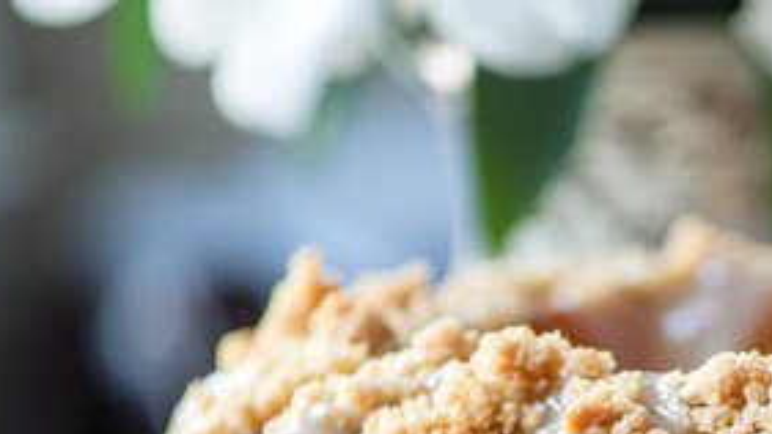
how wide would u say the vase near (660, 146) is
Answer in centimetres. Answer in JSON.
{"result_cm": 7.5}
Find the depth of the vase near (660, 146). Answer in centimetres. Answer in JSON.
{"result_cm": 110.1}
